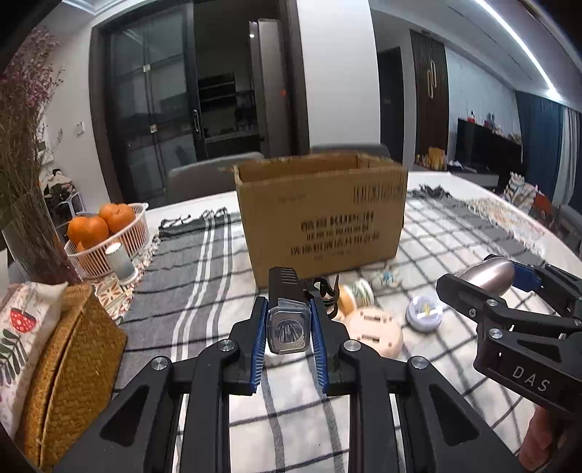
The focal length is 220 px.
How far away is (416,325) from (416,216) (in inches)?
13.50

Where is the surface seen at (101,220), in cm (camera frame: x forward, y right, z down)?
(34.3, -39.0, -5.6)

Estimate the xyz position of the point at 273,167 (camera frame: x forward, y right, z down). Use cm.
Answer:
(36.4, -2.5, -13.6)

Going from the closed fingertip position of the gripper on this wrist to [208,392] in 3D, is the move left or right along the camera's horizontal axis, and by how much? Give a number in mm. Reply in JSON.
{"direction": "left", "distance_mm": 23}

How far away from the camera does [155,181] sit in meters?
1.446

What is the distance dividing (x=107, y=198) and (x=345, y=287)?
184.7cm

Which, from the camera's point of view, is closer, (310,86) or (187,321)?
(187,321)

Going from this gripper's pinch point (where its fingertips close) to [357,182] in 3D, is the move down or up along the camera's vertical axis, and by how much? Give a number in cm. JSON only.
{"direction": "up", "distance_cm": 11.4}

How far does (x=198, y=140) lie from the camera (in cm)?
135.4

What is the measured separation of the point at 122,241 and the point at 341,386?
0.488 m

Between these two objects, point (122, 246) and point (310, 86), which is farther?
point (310, 86)

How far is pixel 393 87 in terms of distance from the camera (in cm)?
234.6

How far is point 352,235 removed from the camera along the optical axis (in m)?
0.295

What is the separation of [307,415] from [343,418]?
33 mm

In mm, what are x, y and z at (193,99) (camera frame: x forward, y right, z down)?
(1178, -645, -1009)

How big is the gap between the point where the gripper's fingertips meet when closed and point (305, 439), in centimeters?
13.6

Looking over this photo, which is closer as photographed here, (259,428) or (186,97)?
(259,428)

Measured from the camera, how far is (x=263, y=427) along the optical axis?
0.510 ft

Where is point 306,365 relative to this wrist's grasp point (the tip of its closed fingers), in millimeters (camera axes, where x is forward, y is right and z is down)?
(82, 20, 89)

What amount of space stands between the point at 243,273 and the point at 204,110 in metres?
3.086

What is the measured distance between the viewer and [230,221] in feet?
1.682

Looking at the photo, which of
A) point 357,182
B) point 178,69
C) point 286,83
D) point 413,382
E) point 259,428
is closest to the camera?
point 413,382

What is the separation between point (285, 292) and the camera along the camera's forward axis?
116mm

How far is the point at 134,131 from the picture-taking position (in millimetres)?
1192

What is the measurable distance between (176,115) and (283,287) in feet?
5.418

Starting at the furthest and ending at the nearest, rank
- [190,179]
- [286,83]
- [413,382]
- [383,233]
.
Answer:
[286,83] > [190,179] > [383,233] > [413,382]

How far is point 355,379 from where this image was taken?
6.1cm
